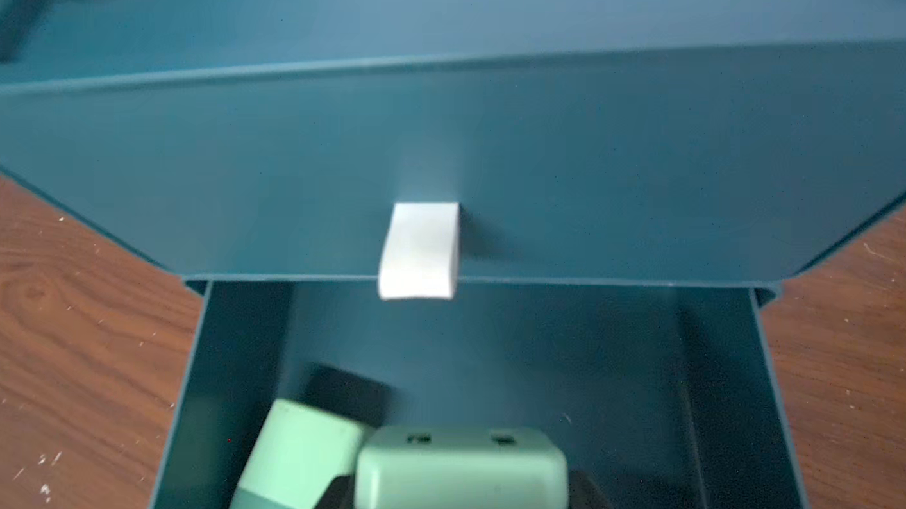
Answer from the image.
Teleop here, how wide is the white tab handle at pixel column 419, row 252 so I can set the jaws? 1.5 centimeters.
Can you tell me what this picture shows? A blue box-like unit with a white tab sits on a brown wooden surface, with an open compartment below the tab and pale green objects at the bottom of the view.
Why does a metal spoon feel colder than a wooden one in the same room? Metal conducts heat away from your hand faster than wood does.
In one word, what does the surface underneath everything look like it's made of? Wood
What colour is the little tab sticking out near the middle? White
